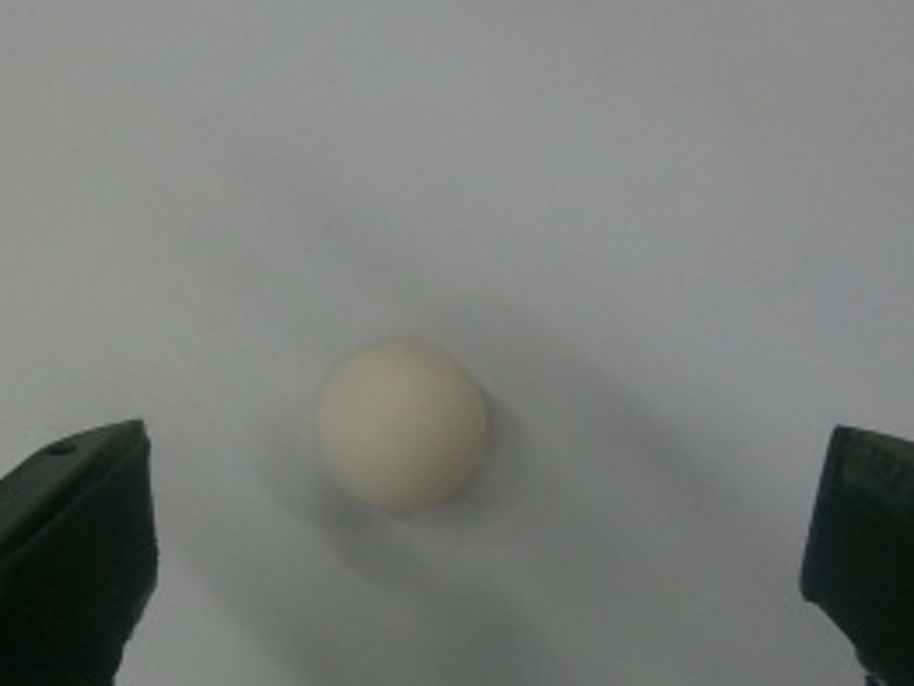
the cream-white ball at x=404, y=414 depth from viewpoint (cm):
16.6
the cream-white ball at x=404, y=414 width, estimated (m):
0.038
